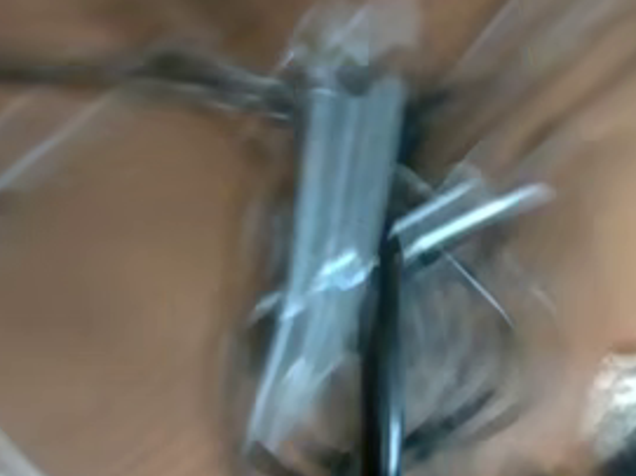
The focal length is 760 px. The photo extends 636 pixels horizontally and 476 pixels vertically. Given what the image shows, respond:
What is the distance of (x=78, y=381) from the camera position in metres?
0.333

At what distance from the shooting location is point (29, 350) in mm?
319

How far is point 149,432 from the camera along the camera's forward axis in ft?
1.156

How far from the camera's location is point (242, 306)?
410mm

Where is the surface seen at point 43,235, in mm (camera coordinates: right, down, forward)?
(-117, -1, 336)

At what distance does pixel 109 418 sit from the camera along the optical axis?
0.339 m

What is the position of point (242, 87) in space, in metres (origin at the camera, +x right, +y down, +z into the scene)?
(-0.042, -0.086, 0.445)

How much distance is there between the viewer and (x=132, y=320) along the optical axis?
35.9 cm

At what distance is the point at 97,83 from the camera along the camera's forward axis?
372mm

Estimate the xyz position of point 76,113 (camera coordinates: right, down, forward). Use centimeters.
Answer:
(-11.0, -5.7, 36.1)

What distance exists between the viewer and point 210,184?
0.411 meters

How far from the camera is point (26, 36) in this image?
0.350 metres
